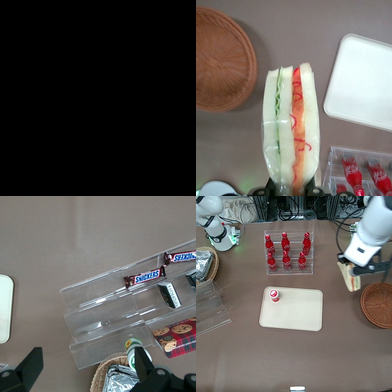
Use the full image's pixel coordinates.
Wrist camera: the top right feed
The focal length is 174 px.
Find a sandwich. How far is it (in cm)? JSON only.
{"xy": [290, 129], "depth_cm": 13.8}
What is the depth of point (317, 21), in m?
0.518
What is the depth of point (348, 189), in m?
0.664
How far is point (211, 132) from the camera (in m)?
0.622
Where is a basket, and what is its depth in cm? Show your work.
Pixel: (210, 58)
Edge pixels: (214, 10), (214, 111)
Apparent size = 111 - 10 = 101 px
Actual size: about 28.6 cm
Distance = focal length * actual size / apparent size = 174 * 28.6 / 101 = 49.3 cm
